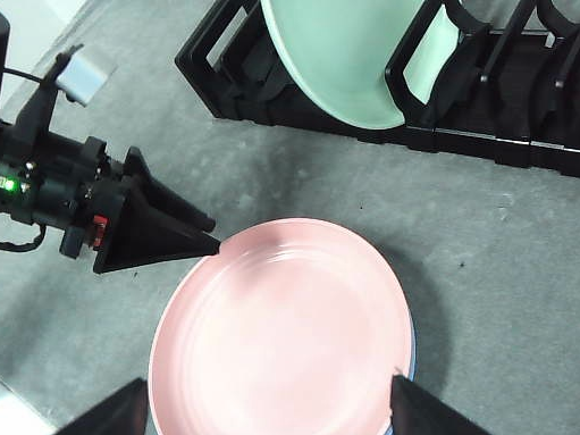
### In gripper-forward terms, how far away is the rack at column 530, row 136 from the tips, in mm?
254

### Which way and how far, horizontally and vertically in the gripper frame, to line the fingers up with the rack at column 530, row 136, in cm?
17.9 right, then 3.1 up

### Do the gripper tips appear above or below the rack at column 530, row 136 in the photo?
below

